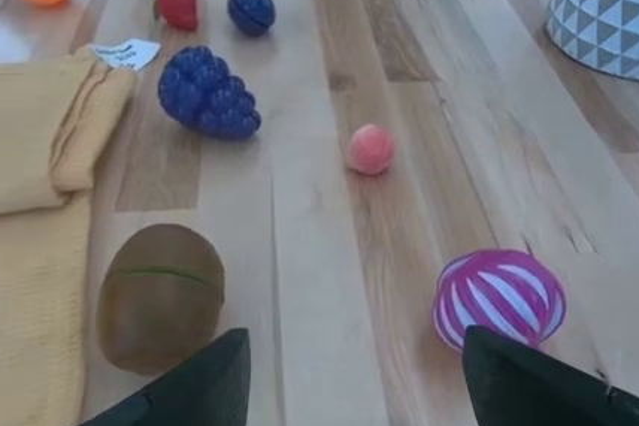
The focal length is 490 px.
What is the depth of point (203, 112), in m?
0.287
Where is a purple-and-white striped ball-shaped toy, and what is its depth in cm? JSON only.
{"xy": [500, 295], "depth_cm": 19.1}
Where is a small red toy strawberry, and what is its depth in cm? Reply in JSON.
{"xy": [176, 14], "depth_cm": 37.7}
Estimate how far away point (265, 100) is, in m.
0.337
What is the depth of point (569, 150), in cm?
31.4
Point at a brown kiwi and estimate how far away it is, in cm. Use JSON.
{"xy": [163, 286], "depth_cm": 19.1}
